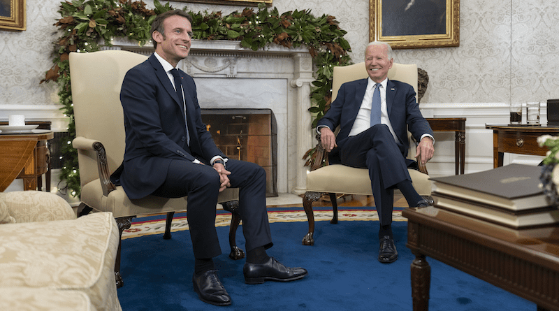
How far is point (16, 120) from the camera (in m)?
2.21
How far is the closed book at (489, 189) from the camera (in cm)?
100.6
